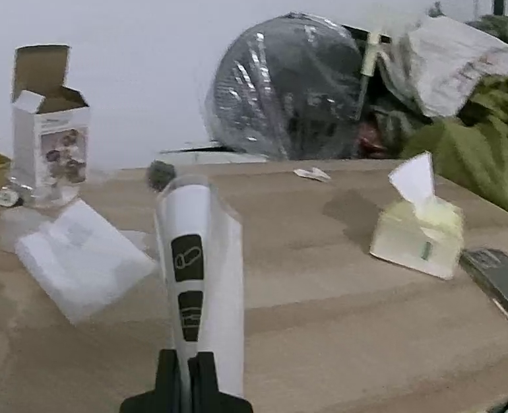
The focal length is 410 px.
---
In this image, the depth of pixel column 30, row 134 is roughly 508 mm.
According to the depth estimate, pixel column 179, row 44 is 899 mm from the camera.
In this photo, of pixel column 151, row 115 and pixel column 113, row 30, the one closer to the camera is pixel column 113, row 30.
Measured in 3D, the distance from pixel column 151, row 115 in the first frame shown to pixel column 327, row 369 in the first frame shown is 799 mm.
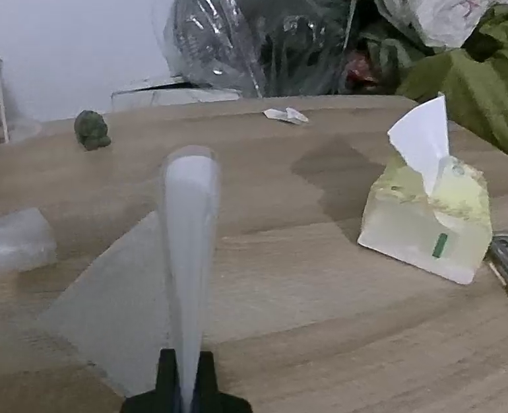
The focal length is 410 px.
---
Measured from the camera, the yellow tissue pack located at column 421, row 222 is 261 mm away.
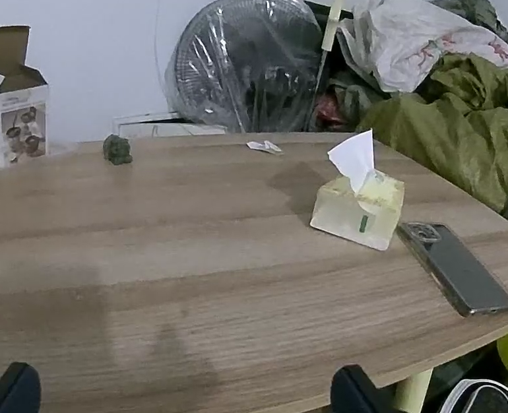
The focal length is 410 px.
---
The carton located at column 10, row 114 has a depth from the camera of 509 mm.
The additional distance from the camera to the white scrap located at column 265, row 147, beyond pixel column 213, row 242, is 313 mm.
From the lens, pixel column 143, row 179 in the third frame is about 543 mm away.
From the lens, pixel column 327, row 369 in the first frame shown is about 263 mm away.
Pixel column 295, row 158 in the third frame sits 693 mm from the camera.
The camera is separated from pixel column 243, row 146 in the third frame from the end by 990 mm.
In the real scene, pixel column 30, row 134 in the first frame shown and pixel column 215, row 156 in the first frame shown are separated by 536 mm, point to point.
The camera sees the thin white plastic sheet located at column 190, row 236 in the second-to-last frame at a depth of 130 mm.
